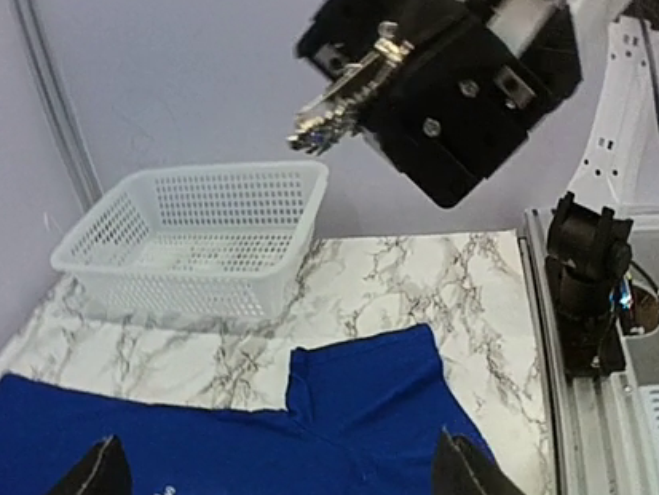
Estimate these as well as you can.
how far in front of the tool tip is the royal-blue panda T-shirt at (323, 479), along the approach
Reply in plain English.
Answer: The approach depth from the fingertips to the royal-blue panda T-shirt at (323, 479) is about 22.7cm.
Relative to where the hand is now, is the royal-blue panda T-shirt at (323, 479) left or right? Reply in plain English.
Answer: In this image, the royal-blue panda T-shirt at (323, 479) sits on the gripper's right.
